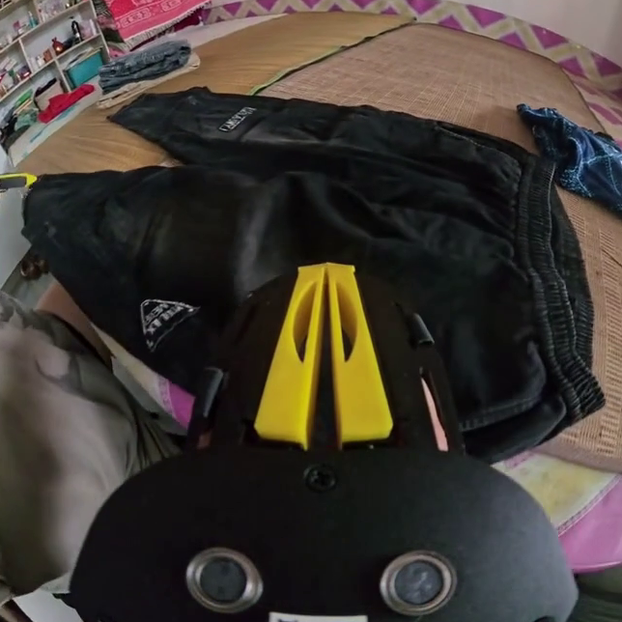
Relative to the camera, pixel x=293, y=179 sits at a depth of 27.1cm.
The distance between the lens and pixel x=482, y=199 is 27.6cm.
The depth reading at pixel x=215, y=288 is 26.2cm.
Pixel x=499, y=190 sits 27.6cm from the camera.
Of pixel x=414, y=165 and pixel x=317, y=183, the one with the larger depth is pixel x=414, y=165.
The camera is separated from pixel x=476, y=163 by 29.7cm.
